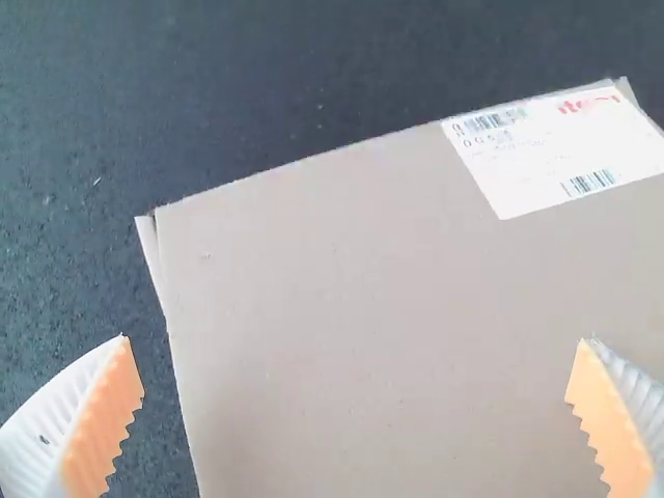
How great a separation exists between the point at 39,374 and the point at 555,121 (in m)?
0.255

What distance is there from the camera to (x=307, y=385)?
0.144 meters

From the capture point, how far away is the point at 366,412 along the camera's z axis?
0.459ft

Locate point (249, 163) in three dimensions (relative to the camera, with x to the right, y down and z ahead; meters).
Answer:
(-0.049, -0.044, 0.255)

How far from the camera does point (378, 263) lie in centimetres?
15.5

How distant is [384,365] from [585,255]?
65mm

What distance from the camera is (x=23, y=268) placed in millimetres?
244

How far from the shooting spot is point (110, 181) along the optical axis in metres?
0.251

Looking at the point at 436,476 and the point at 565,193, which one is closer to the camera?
the point at 436,476

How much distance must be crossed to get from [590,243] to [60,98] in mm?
260

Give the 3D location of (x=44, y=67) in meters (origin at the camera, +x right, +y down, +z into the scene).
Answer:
(-0.175, -0.107, 0.255)

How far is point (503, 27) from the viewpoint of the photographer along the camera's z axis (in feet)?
0.886

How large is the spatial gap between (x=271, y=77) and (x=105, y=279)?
12.5 cm

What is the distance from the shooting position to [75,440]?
3.50 inches

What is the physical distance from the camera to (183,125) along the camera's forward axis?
0.838 ft

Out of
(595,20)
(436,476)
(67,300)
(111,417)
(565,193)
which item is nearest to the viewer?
(111,417)

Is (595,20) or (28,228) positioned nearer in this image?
(28,228)

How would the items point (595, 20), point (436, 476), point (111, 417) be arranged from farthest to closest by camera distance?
point (595, 20)
point (436, 476)
point (111, 417)

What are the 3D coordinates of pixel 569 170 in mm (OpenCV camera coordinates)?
(64, -27, 162)

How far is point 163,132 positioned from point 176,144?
1.0 cm

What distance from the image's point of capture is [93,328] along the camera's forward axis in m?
0.244

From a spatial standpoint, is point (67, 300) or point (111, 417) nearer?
point (111, 417)

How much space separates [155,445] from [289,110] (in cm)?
17.0
